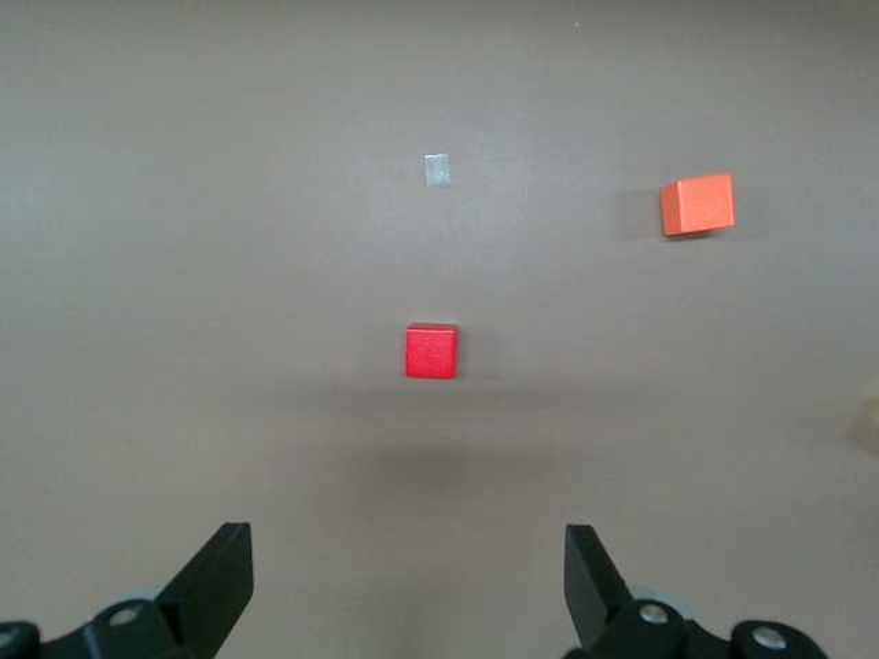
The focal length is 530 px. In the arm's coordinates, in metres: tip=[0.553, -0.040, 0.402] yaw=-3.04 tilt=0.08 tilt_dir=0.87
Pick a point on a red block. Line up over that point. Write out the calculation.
Red block: pixel (431, 343)
Spot straight below the gripper: (454, 346)
Gap right in the picture ≈ -0.022 m
Gap up in the picture ≈ 0.003 m
Picture right, in the arm's axes = (cos(yaw), sin(yaw)) = (cos(-3.04), sin(-3.04)) = (-0.995, -0.101)
Picture up, in the arm's axes = (-sin(yaw), cos(yaw)) = (0.101, -0.995)
Move = gap right · picture right + gap up · picture up = -0.022 · (-0.995, -0.101) + 0.003 · (0.101, -0.995) = (0.022, -0.001) m
New position = tip + move = (0.553, -0.040) + (0.022, -0.001) = (0.575, -0.041) m
Distance to move = √(0.022² + (-0.001)²) = 0.022 m
Lined up before moving (within 0.02 m)? 0.022 ≥ 0.02, so no
